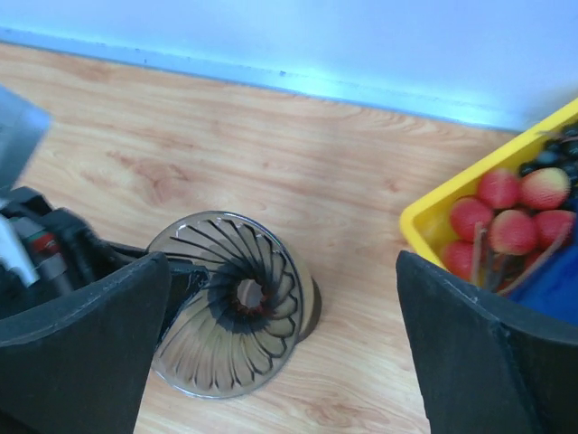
[INFO] the point at (x=233, y=300) camera range: 11.6 in.
[INFO] the point at (x=543, y=84) depth (from camera): 15.2 in.
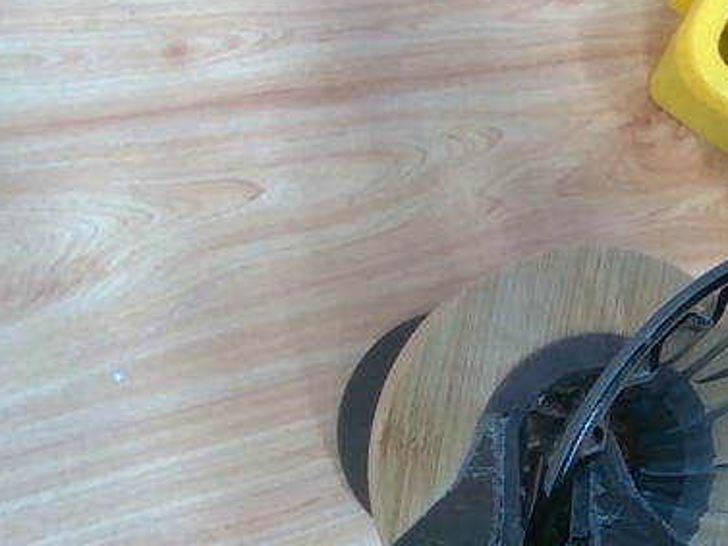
[INFO] the point at (x=132, y=139) camera range: 12.2 in.
[INFO] the point at (x=616, y=286) depth (from camera): 7.2 in.
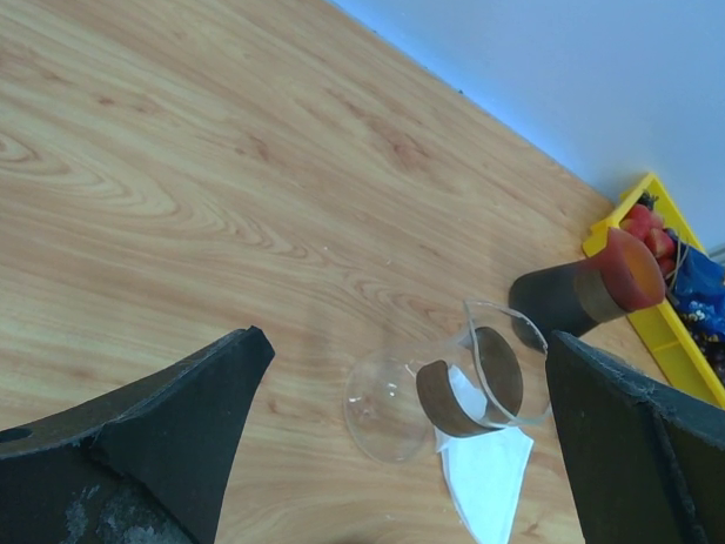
[INFO] the point at (x=616, y=44) camera range: 23.5 in.
[INFO] the point at (x=364, y=74) depth (from camera): 21.7 in.
